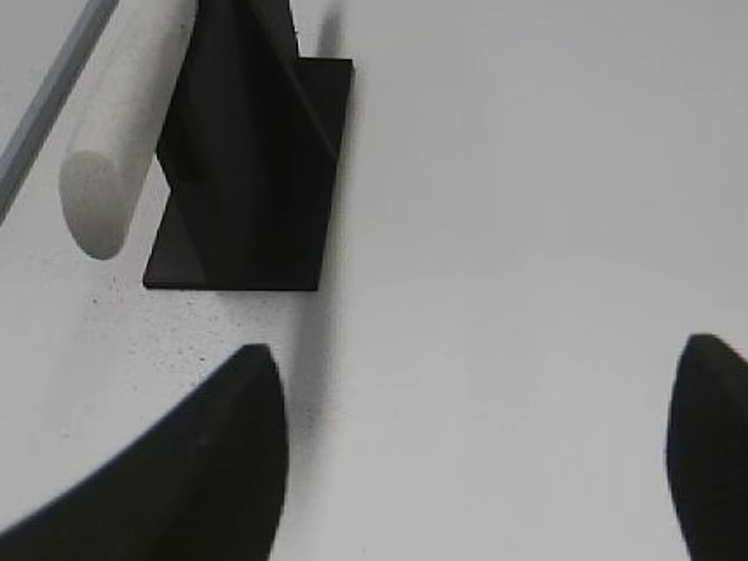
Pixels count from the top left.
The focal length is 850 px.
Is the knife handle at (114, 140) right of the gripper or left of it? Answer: left
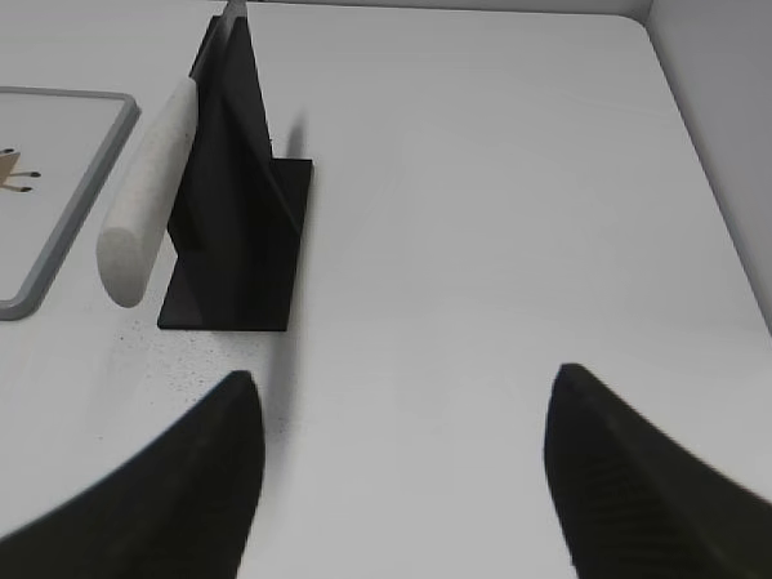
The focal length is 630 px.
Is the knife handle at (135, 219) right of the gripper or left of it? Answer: left
